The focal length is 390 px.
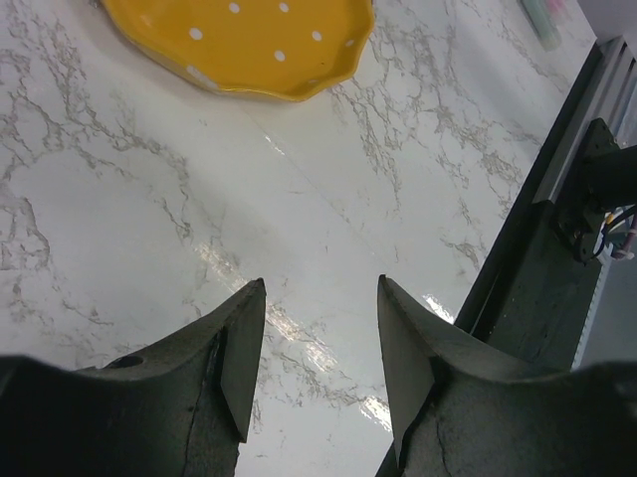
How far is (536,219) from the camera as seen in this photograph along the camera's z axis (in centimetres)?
39.7

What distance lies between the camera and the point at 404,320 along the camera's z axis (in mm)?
102

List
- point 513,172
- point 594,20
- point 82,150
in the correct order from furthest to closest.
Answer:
1. point 594,20
2. point 513,172
3. point 82,150

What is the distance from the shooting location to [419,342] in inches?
3.42

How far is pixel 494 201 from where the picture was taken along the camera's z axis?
366 millimetres

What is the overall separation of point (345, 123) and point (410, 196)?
0.077 metres

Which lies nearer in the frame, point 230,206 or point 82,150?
point 82,150

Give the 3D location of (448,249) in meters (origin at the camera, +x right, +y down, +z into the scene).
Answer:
(0.103, 0.008, 0.324)

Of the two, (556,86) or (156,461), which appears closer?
(156,461)

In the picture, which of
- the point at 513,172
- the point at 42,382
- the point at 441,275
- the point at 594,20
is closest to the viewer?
the point at 42,382

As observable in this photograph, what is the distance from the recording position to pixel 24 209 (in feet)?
0.592

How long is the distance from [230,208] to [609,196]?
0.415 metres

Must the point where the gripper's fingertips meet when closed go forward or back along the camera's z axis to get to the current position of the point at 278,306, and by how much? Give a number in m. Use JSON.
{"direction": "forward", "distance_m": 0.090}

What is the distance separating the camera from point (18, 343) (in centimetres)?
17.2

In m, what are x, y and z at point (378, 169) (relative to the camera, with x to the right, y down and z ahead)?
(0.041, -0.054, 0.297)

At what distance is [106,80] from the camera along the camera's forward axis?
0.207 metres

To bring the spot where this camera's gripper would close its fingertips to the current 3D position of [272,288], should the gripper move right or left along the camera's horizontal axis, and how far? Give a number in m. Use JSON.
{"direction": "left", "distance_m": 0.030}

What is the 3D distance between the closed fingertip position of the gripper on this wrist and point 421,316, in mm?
53

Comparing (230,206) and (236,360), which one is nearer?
(236,360)

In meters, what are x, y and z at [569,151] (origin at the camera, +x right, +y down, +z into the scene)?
(0.282, -0.102, 0.444)

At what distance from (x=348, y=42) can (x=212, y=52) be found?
101 mm

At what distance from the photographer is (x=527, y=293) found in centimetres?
36.7

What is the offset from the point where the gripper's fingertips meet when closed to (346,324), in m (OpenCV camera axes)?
(0.017, 0.038, 0.113)

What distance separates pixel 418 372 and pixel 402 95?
28.3 cm

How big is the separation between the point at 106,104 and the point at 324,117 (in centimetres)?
13.7

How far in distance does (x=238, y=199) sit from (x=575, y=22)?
1.790 feet

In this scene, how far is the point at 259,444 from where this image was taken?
221 mm
